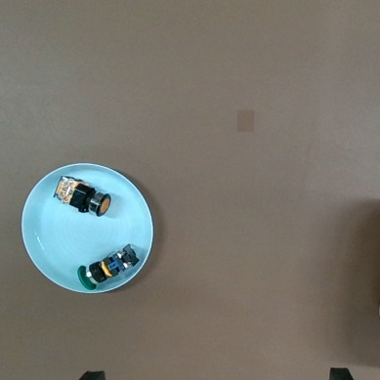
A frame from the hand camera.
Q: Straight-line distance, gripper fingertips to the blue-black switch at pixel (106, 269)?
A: 398 mm
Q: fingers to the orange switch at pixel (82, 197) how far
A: 421 mm
